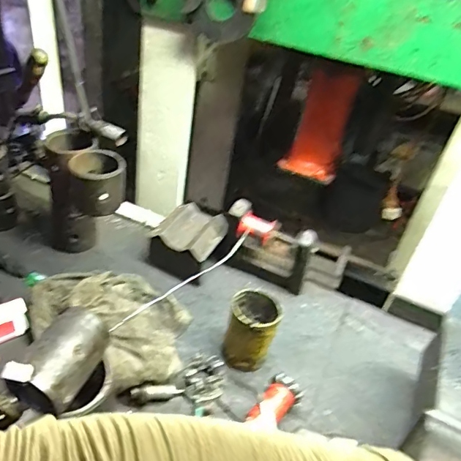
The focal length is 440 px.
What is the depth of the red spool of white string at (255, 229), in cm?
81.3
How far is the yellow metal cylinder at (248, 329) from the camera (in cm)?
70.5
